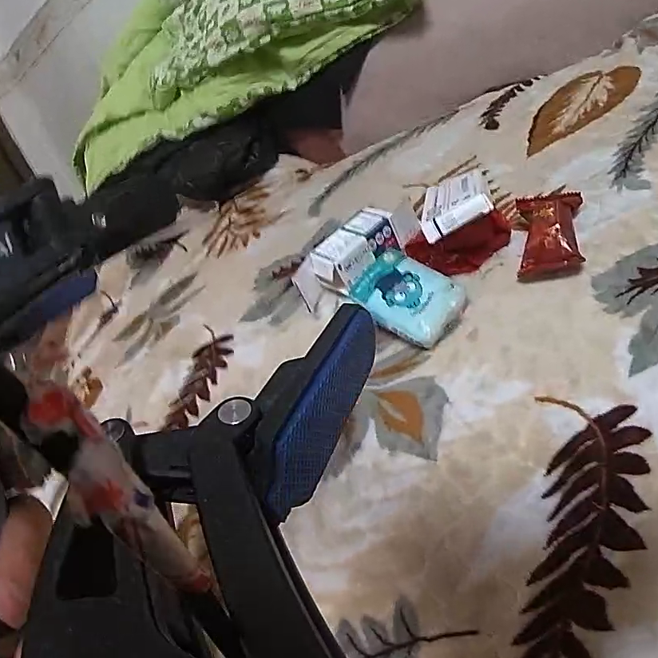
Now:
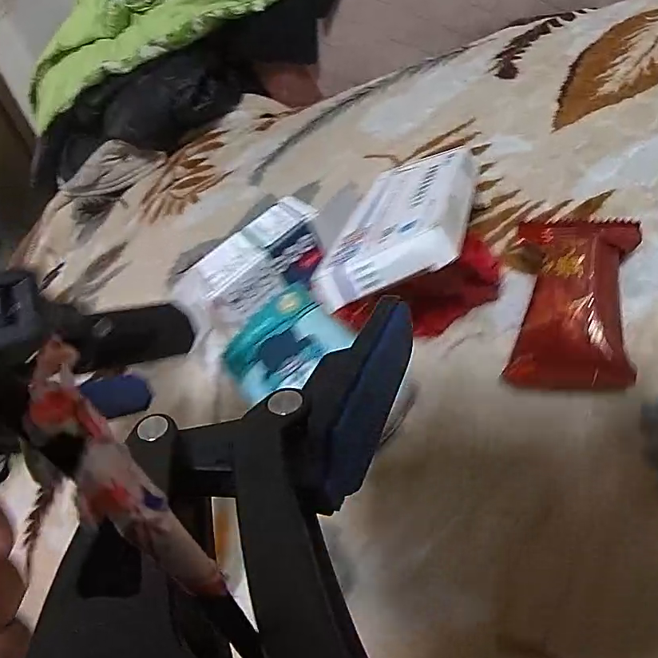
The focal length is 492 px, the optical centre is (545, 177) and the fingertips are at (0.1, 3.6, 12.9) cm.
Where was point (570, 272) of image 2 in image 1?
[547, 215]
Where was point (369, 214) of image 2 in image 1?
[436, 201]
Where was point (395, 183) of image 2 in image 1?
[443, 188]
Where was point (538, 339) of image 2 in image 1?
[534, 252]
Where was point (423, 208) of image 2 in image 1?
[471, 189]
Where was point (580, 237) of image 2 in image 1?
[550, 201]
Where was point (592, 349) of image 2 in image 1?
[562, 249]
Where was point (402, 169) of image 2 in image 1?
[441, 183]
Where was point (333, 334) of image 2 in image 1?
[421, 269]
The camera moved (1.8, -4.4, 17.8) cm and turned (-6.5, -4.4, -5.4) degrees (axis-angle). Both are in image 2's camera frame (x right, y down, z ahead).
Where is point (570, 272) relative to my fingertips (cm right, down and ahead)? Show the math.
Match in image 1: (547, 215)
Lens distortion: small
With the camera's turn undone = (547, 215) rotated by (6.5, 4.4, 5.4) degrees = (584, 161)
Disparity in y = 161 − 272 = -111 px
Pixels from centre = 161 − 177 = -16 px
Depth = (focal length × move down − pixels from centre × move ahead) / disparity = (492 × (-4.4) − (-16) × 17.8) / (-111) = (-2164.8 − (-284.8)) / (-111) = -1880 / (-111) = 16.9 cm
Right of the camera = (x − centre x) × depth / focal length = (570 − 545) × 16.9 / 492 = 0.9 cm
Down from the camera = (y − centre y) × depth / focal length = (272 − 177) × 16.9 / 492 = 3.3 cm
From the fingertips = (right, down, depth) − fingertips = (0.9, 3.3, 16.9) − (0.1, 3.6, 12.9) = (0.8, -0.3, 4.0) cm
Would closing now pinch that exact spot? no
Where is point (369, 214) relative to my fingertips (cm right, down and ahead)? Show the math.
Match in image 1: (436, 201)
Lens distortion: small
With the camera's turn undone = (436, 201) rotated by (6.5, 4.4, 5.4) degrees = (476, 137)
Disparity in x = 476 − 369 = 107 px
Pixels from centre = 476 − 545 = -69 px
Depth = (focal length × move right − pixels from centre × move ahead) / disparity = (492 × 1.8 − (-69) × 17.8) / 107 = (885.6 − (-1228.2)) / 107 = 2113.8 / 107 = 19.8 cm
Right of the camera ≈ -7.4 cm
Down from the camera ≈ 1.6 cm
From the fingertips = (right, down, depth) − fingertips = (-7.4, 1.6, 19.8) − (0.1, 3.6, 12.9) = (-7.5, -2.0, 6.9) cm
Would closing now pinch that exact spot? no
